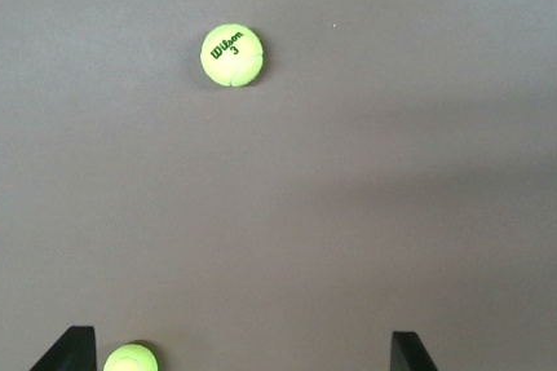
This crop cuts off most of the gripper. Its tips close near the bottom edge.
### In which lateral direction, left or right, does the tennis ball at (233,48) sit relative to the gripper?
Left

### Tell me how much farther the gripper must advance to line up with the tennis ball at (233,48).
38.4cm

